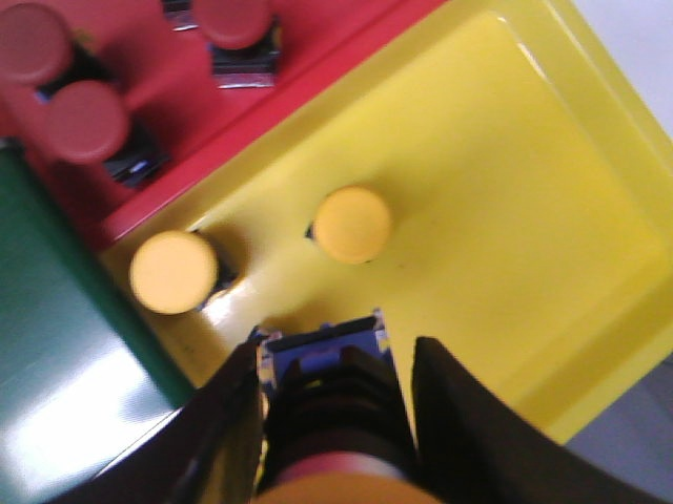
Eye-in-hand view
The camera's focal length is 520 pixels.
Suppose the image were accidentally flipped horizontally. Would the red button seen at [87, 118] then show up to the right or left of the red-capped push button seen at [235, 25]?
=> Right.
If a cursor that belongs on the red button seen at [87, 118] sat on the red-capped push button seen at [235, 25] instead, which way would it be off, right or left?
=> Right.
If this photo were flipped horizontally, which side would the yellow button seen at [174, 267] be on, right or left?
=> Right.
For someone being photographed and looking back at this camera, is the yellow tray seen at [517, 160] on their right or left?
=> Left.
